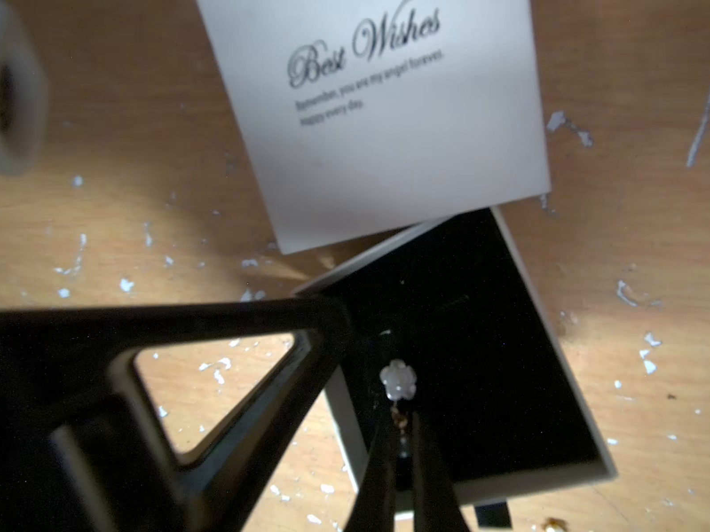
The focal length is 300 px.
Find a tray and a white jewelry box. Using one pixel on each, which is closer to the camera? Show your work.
Tray: at (493, 360), depth ~ 9.9 cm
White jewelry box: at (392, 137), depth ~ 7.7 cm
Comparison: 7.7 < 9.9
Answer: white jewelry box
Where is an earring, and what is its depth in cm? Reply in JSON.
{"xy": [398, 380], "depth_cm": 10.7}
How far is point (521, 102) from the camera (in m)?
0.07
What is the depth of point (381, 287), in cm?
10.4
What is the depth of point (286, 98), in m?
0.08
